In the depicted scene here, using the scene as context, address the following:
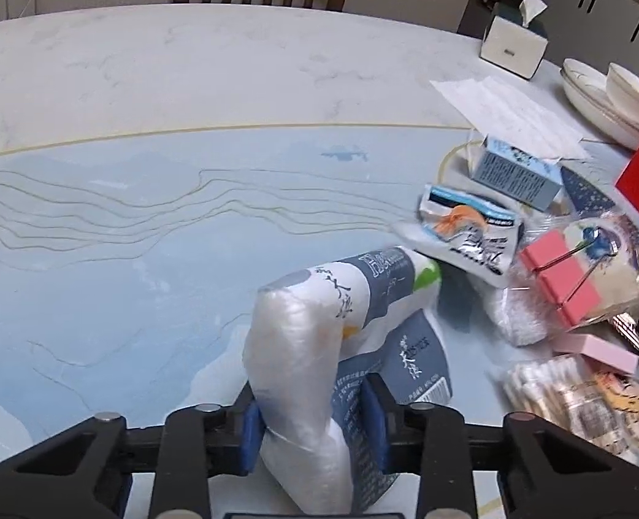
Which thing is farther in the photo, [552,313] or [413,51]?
[413,51]

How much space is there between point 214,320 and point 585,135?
20.95 inches

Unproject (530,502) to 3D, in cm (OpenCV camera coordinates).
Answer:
(3.3, 3.8, 5.9)

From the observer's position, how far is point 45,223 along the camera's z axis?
23.1cm

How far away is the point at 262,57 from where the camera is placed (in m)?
0.428

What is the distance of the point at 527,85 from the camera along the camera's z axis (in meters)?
0.579

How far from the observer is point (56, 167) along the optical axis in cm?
26.3

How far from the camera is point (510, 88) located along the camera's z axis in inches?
20.84

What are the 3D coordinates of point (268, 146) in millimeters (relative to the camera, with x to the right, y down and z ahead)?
(-37, -81, 323)

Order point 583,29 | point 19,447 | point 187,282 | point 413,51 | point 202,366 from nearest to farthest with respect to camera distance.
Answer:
1. point 19,447
2. point 202,366
3. point 187,282
4. point 413,51
5. point 583,29

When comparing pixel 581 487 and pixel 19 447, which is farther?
pixel 19 447

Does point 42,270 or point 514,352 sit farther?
point 514,352

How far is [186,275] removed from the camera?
0.230 m

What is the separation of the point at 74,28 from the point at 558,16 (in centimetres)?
263.5

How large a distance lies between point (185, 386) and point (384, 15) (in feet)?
4.515

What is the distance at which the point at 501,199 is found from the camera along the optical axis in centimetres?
34.6

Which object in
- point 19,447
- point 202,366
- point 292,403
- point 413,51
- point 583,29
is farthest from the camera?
point 583,29

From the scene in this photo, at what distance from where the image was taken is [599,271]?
239 millimetres

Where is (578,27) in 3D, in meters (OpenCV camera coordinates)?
(1.436, -1.298, 2.024)

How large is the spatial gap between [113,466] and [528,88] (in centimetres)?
65.9

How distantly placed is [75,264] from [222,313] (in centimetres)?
8.5

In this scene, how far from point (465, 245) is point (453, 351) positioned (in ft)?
0.189

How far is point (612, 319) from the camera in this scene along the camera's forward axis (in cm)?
25.2
